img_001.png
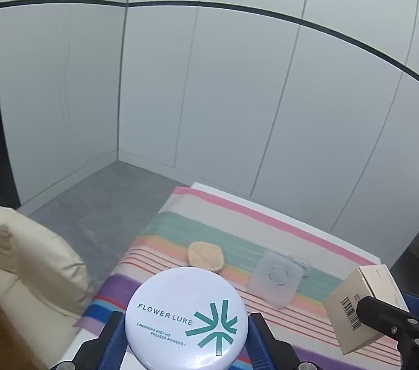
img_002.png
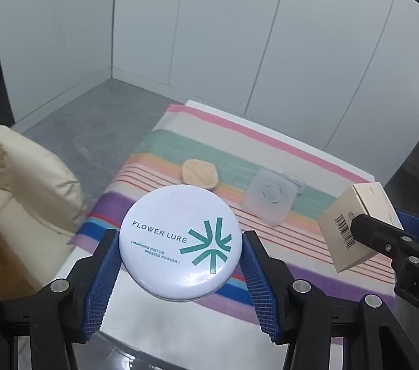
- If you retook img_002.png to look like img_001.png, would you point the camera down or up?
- Up
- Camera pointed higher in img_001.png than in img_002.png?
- Yes
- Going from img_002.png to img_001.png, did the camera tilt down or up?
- Up
